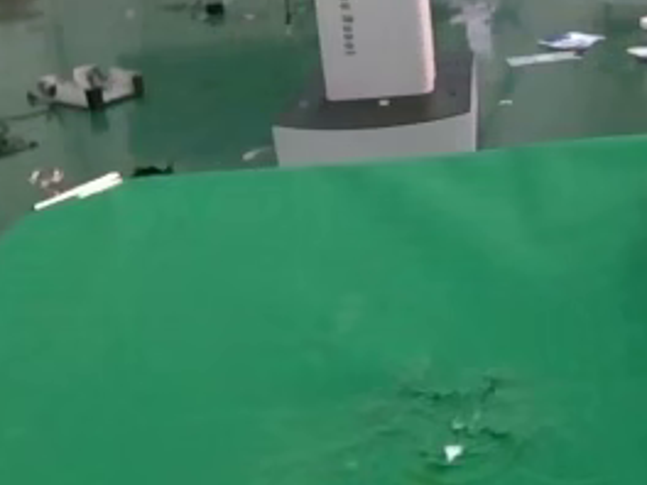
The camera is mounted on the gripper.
**Question:** Please verify whether the lens is less than 1.5 meters from pixel (x=256, y=282). Yes or no?
**Answer:** yes

**Question:** How far off is pixel (x=47, y=101) from pixel (x=256, y=282)?
**Answer:** 3.39 meters

**Question:** What distance separates pixel (x=47, y=101) from the camera?
**Answer:** 3.86 meters

**Question:** Which of pixel (x=25, y=417) and pixel (x=128, y=52) is at the front, depth-wise?
**Answer:** pixel (x=25, y=417)

**Question:** what is distance of pixel (x=579, y=116) to the camera
**Answer:** 2.93 meters

**Question:** How far is pixel (x=113, y=336) from where the picture was taken?
**Answer:** 0.64 meters

